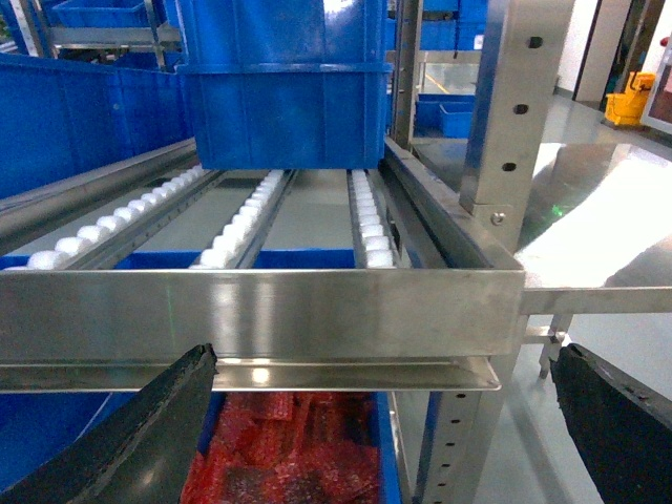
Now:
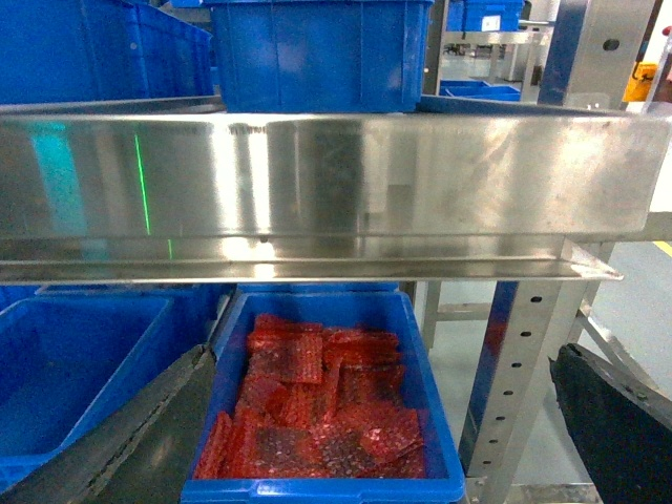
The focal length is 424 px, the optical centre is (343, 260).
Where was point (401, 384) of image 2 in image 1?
[369, 419]
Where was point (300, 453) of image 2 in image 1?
[264, 492]
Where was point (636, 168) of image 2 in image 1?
[496, 308]
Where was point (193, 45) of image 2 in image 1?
[178, 91]
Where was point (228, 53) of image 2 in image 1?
[202, 116]
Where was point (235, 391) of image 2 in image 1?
[210, 427]
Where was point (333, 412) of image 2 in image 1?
[299, 450]
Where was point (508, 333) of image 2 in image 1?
[444, 395]
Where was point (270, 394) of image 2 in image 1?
[242, 431]
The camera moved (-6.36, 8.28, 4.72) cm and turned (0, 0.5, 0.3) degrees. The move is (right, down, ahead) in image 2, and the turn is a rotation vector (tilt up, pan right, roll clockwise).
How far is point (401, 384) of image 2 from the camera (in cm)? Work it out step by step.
In image 1: (369, 419)
Lens distortion: small
Without the rotation = (369, 419) rotated by (0, -0.5, -0.3) degrees = (366, 419)
Disparity in x = 366 − 401 = -35 px
Pixels from centre = 366 − 343 = 23 px
Depth = (focal length × move right − pixels from centre × move ahead) / disparity = (424 × (-6.36) − 23 × 4.72) / (-35) = (-2696.64 − 108.56) / (-35) = -2805.2 / (-35) = 80.1 cm
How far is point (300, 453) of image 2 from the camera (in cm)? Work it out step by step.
In image 1: (264, 492)
Lens distortion: small
Without the rotation = (264, 492) rotated by (0, -0.5, -0.3) degrees = (261, 493)
Disparity in y = 493 − 453 = 40 px
Pixels from centre = 493 − 260 = 233 px
Depth = (focal length × move down − pixels from centre × move ahead) / disparity = (424 × 8.28 − 233 × 4.72) / 40 = (3510.72 − 1099.76) / 40 = 2410.96 / 40 = 60.3 cm
